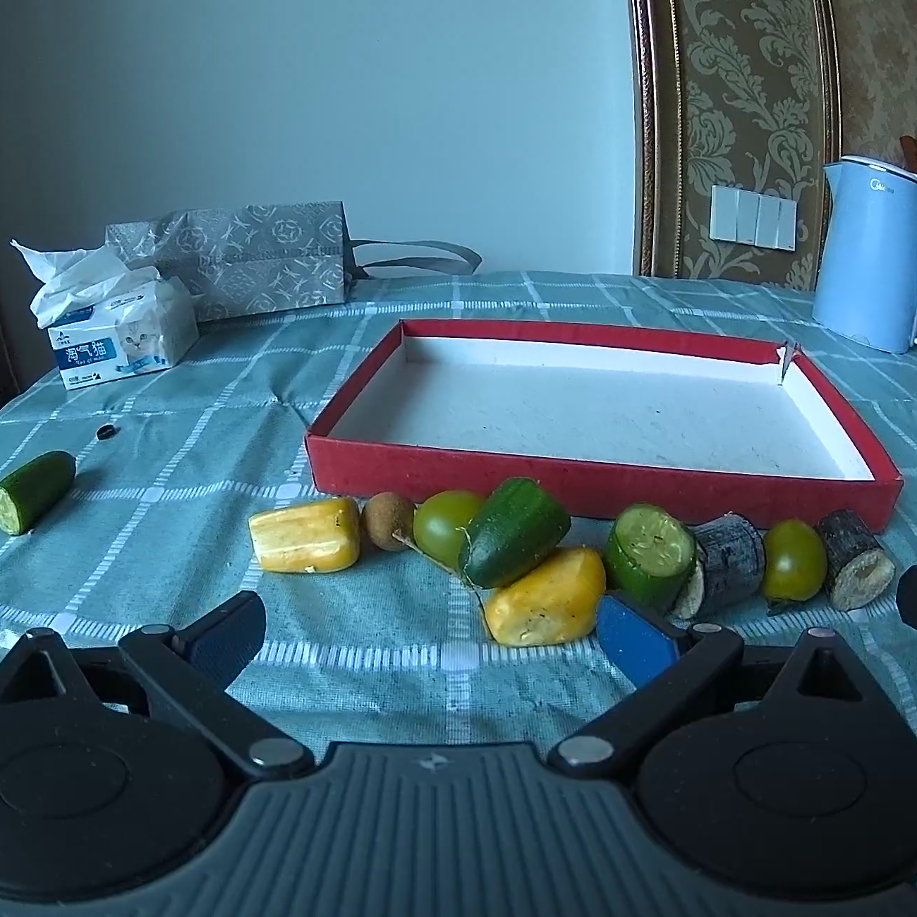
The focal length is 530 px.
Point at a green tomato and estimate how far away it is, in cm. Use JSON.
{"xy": [444, 526], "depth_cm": 20.6}
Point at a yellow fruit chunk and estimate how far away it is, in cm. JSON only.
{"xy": [544, 597], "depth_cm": 17.5}
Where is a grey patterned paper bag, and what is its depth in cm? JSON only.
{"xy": [255, 258], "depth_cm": 52.7}
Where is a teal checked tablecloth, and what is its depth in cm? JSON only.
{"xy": [156, 508], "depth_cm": 27.0}
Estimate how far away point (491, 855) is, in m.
0.043
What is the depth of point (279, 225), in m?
0.511
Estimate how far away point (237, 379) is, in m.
0.408
